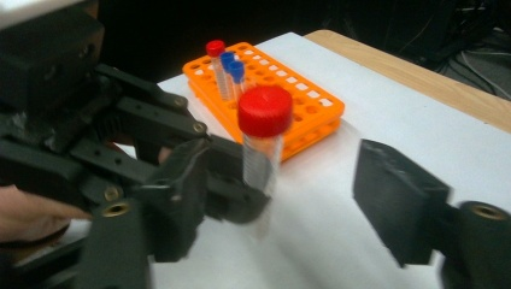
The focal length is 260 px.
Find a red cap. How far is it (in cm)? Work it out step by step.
Pixel: (265, 104)
Edge pixels: (238, 111), (292, 111)
Span in pixels = 292 - 238 = 54 px
Actual span ~ 2.0 cm
Depth = focal length * actual span / span in pixels = 260 * 2.0 / 54 = 9.6 cm
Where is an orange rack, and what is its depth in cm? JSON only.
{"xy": [318, 107], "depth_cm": 30.9}
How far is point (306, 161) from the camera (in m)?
0.314
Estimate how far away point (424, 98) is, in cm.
37.1
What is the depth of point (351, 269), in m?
0.225
